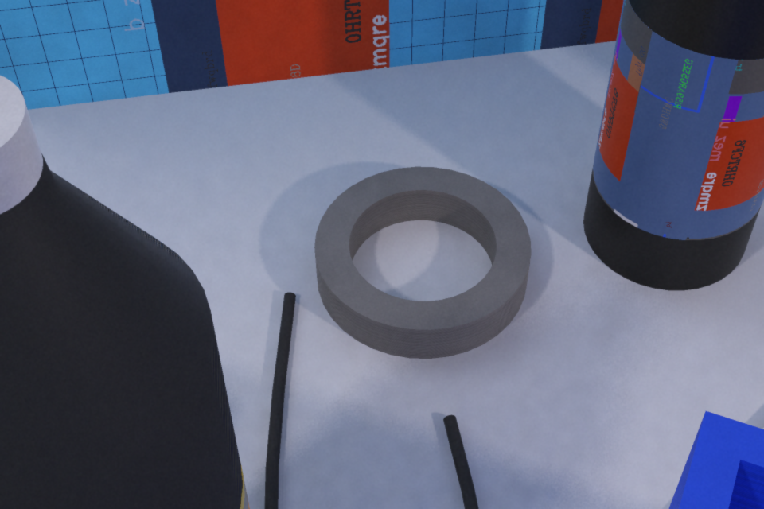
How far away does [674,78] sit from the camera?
502 millimetres

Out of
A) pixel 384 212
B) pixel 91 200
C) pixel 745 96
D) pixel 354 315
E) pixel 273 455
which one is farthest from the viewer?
pixel 384 212

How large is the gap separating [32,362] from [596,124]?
48.7 cm

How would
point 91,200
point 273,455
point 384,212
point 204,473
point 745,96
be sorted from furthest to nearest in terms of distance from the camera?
point 384,212 > point 273,455 > point 745,96 > point 204,473 > point 91,200

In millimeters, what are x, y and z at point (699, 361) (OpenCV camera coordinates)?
(158, 53, 572)

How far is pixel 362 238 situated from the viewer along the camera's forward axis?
621 mm

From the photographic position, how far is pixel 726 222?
0.565 meters

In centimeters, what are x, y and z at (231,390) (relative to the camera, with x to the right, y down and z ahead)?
(-7.3, 6.6, 56.3)

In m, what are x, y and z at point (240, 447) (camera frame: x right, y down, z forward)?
(-0.067, 0.091, 0.542)

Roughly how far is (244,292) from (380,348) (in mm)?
81

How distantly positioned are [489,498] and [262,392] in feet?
0.400

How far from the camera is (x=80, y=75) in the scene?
26.94 inches

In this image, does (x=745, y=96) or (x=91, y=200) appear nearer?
(x=91, y=200)

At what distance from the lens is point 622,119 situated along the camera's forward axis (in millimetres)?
544

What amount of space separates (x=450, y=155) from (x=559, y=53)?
0.117 metres

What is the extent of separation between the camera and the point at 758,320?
58.9 cm

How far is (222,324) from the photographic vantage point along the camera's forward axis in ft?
1.934

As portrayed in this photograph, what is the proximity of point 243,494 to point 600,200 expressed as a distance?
0.991 ft

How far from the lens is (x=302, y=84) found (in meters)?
0.710

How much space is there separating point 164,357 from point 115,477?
30 millimetres

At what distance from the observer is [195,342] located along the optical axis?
287 millimetres

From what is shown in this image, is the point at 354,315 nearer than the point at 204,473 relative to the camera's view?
No

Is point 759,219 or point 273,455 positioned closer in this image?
point 273,455
